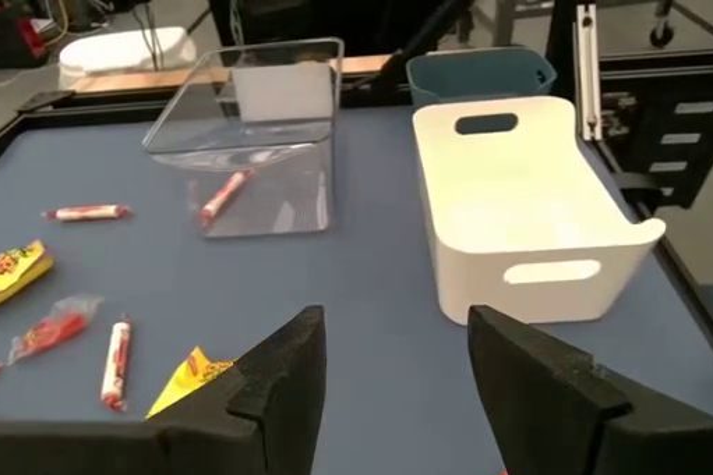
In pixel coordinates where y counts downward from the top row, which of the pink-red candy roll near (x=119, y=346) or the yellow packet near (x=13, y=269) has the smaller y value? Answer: The yellow packet
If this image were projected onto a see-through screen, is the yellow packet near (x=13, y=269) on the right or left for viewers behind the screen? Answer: Right
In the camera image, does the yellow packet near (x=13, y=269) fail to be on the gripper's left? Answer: No
